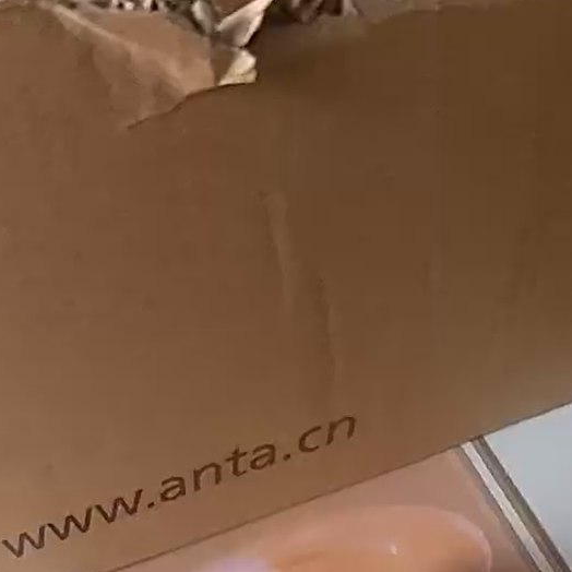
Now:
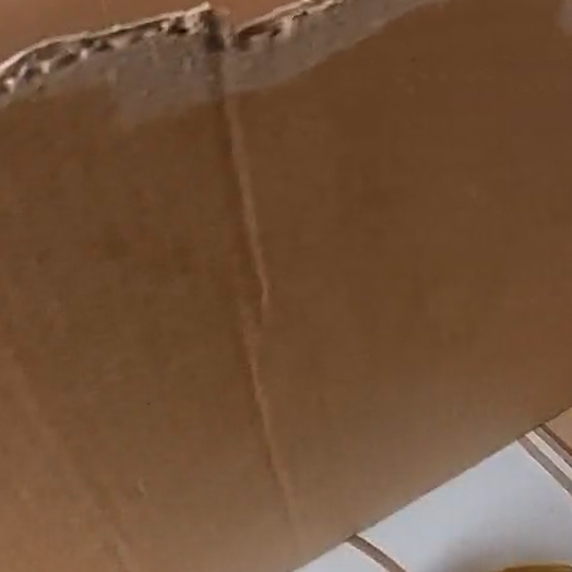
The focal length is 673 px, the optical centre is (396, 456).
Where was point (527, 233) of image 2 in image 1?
out of view
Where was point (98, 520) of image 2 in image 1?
[501, 297]
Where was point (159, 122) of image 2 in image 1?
out of view
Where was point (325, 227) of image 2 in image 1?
out of view
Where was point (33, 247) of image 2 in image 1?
out of view
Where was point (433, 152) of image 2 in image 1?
out of view
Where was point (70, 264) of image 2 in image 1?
out of view
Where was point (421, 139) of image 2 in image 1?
out of view
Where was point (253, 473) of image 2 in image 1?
out of view
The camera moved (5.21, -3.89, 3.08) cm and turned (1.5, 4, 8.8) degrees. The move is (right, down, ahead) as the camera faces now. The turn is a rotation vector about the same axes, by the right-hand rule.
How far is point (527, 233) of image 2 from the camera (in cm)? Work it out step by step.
Same point in image 1: out of view, so can't triangulate
Depth by eye ~ 11.1 cm
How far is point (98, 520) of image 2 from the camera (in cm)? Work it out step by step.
Same point in image 1: (501, 297)
Lens distortion: too large to triangulate
Depth by eye ~ 9.6 cm
